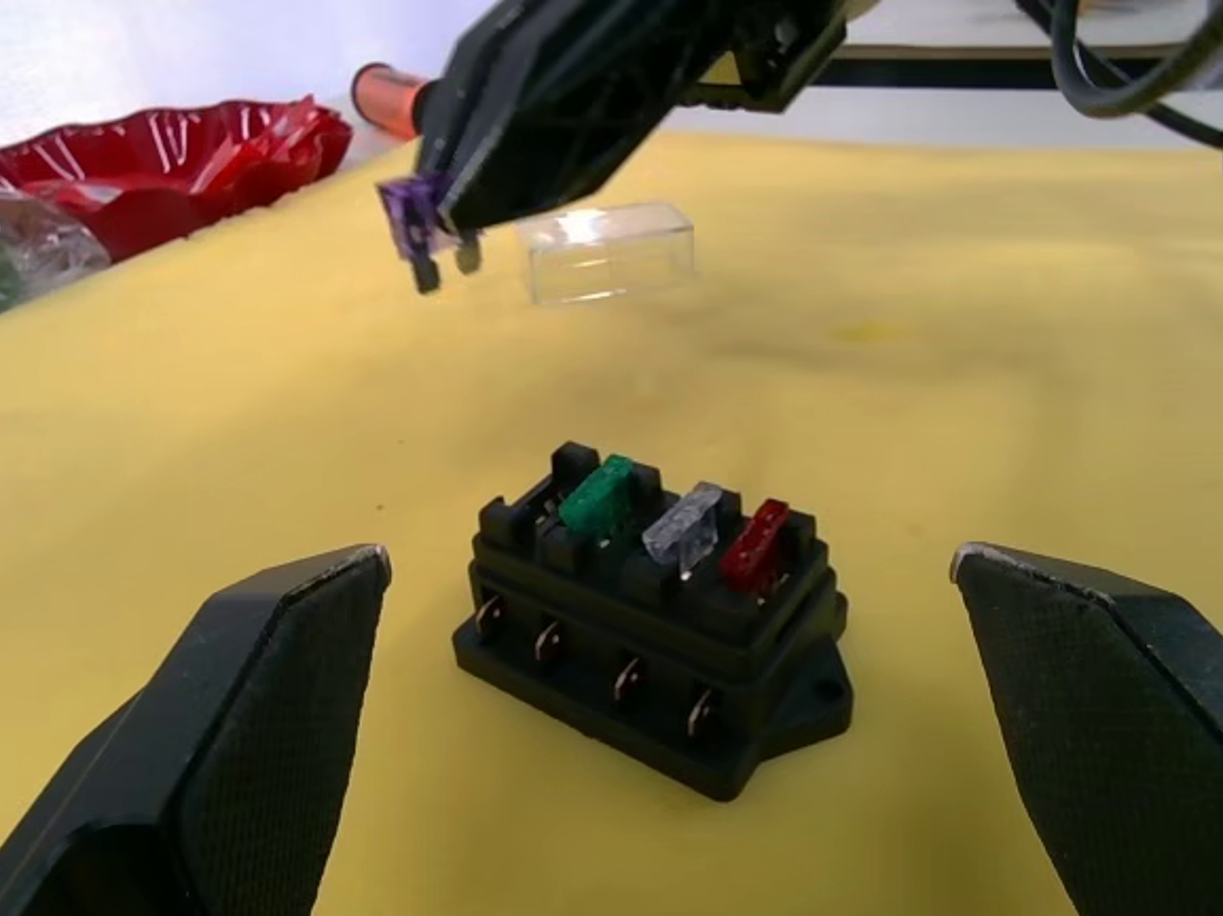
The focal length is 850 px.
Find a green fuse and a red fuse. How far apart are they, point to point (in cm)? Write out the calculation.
Green fuse: pixel (595, 508), depth ≈ 15.1 cm
Red fuse: pixel (750, 561), depth ≈ 13.5 cm
Offset in the image plane ≈ 2.6 cm
Depth offset = 15.1 - 13.5 = 1.6 cm
Total distance = √(offset in the image plane² + depth offset²) = √(2.6² + 1.6²) = 3.1 cm
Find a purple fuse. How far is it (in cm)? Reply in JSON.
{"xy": [411, 199], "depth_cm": 14.1}
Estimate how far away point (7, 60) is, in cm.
68.7
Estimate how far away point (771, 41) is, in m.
0.164
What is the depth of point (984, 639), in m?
0.098
